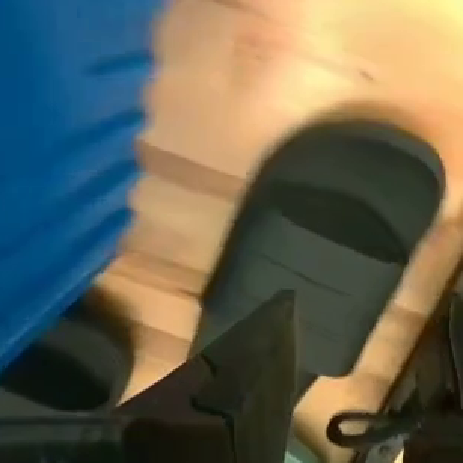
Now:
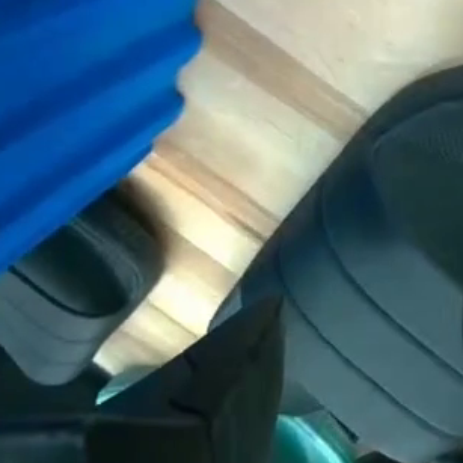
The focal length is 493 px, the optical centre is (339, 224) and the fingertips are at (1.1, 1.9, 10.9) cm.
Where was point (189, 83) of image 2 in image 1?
[137, 201]
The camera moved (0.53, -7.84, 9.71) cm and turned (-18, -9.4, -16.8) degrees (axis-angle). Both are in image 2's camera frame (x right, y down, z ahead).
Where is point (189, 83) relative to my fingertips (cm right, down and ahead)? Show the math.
In image 1: (137, 201)
Lens distortion: small
With the camera's turn undone = (137, 201) rotated by (18, 9.4, 16.8) degrees = (252, -4)
Disparity in y = -4 - 83 = -87 px
Pixels from centre = -4 - 224 = -228 px
Depth = (focal length * move down - pixels from centre * move ahead) / disparity = (493 * (-7.84) - (-228) * 9.71) / (-87) = (-3865.12 - (-2213.88)) / (-87) = -1651.24 / (-87) = 19.0 cm
Right of the camera = (x - centre x) * depth / focal length = (189 - 339) * 19.0 / 493 = -5.8 cm
Down from the camera = (y - centre y) * depth / focal length = (83 - 224) * 19.0 / 493 = -5.4 cm
Offset = (right, down, depth) - fingertips = (-5.8, -5.4, 19.0) - (1.1, 1.9, 10.9) = (-6.9, -7.3, 8.1) cm
Between the fingers? no
